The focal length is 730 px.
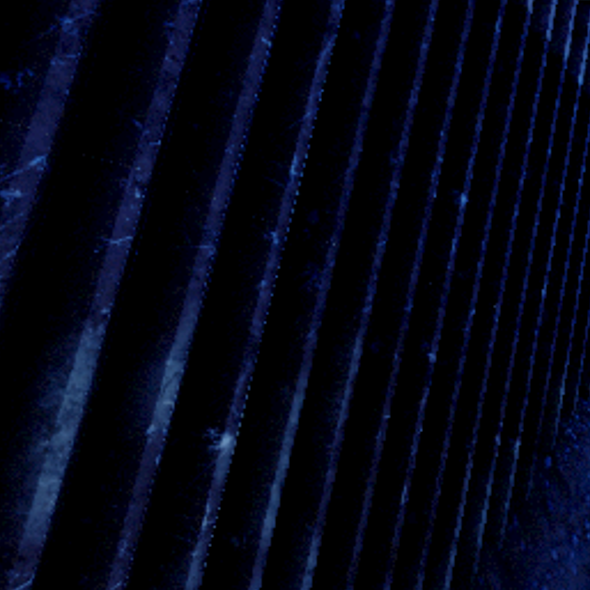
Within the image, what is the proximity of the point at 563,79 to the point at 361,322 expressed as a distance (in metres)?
3.96

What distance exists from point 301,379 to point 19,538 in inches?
68.3

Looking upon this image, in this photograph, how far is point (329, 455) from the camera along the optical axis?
5083 mm

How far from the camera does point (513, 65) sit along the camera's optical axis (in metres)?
6.35

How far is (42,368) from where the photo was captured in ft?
11.9

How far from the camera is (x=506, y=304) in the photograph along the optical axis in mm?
6983

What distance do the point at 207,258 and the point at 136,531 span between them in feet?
4.51

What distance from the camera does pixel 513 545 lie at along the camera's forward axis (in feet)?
24.2

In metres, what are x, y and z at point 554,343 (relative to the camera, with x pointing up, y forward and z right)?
(-0.54, 7.77, 2.86)

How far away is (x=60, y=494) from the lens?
12.3ft

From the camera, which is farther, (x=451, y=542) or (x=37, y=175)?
(x=451, y=542)

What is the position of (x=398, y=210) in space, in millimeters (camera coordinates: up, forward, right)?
(652, 5516, 801)

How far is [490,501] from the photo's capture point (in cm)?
726

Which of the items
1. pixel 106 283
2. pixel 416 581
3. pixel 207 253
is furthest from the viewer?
pixel 416 581

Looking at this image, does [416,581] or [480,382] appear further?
[480,382]

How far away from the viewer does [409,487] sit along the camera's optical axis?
5.88 m

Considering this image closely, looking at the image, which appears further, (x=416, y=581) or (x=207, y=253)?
(x=416, y=581)

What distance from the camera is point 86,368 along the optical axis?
12.1 feet

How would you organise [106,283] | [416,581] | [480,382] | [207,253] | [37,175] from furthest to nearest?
[480,382], [416,581], [207,253], [106,283], [37,175]

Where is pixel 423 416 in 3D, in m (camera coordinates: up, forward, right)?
(-0.96, 5.90, 1.05)

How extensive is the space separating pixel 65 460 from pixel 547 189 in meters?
5.53

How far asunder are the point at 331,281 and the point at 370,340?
2.18 ft

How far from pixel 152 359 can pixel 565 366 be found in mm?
5602
